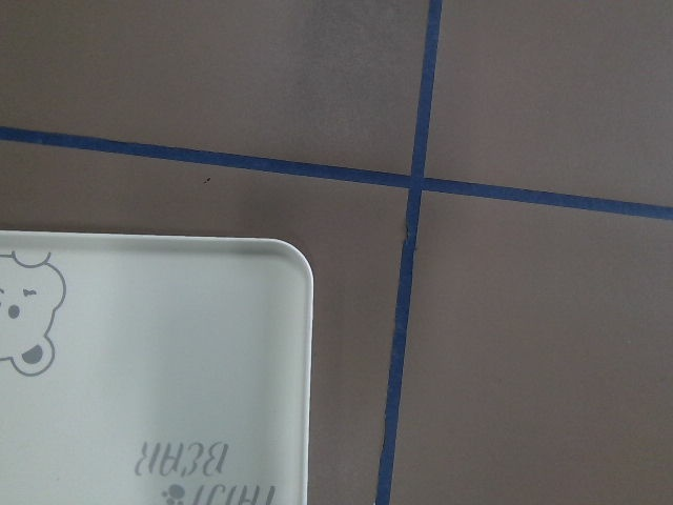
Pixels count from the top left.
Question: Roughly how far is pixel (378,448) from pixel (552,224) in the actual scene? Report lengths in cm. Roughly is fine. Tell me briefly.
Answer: About 22 centimetres apart.

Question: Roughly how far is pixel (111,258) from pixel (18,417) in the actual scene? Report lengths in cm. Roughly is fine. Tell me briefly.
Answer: About 13 centimetres apart.

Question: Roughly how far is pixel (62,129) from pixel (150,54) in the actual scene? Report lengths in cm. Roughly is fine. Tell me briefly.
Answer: About 9 centimetres apart.

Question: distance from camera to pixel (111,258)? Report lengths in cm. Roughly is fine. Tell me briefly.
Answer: Maybe 36 centimetres.

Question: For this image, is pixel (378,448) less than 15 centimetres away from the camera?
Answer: No

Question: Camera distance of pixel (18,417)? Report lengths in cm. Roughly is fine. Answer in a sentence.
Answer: That's 35 centimetres.

